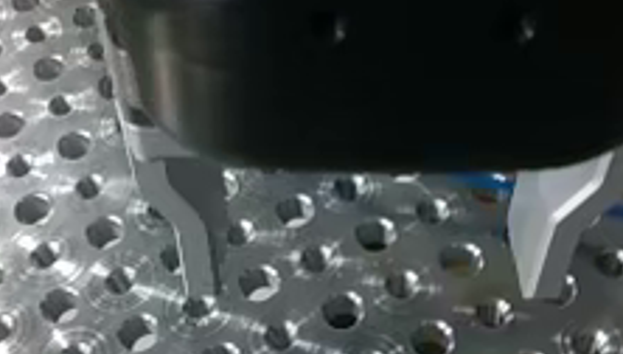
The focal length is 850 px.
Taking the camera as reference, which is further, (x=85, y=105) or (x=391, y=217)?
(x=85, y=105)

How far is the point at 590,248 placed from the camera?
0.18 metres

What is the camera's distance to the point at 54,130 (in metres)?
0.22

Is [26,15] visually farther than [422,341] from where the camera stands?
Yes

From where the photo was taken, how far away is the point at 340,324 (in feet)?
0.61

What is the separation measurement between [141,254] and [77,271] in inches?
0.60

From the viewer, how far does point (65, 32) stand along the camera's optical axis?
23.8cm

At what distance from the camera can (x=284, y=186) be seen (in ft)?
0.66

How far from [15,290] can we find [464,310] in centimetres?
10.1

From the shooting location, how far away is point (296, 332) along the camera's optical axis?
18.0 cm

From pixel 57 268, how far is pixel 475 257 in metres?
0.10

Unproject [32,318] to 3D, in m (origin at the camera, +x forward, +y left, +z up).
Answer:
(0.189, 0.062, -0.032)

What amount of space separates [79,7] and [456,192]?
0.395ft

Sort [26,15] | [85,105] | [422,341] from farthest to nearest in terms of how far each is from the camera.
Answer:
[26,15]
[85,105]
[422,341]

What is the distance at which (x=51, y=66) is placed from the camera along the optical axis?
234mm

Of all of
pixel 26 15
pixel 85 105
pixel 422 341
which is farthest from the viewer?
pixel 26 15

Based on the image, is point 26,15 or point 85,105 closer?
point 85,105

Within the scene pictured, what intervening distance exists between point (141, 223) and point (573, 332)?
0.10 meters

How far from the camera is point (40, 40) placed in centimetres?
23.9

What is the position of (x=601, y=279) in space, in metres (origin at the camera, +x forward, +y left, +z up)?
(0.179, -0.061, -0.022)

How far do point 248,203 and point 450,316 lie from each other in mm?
54

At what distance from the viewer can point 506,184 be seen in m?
0.20

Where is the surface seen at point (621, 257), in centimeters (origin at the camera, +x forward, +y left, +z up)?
(18.2, -6.6, -1.7)
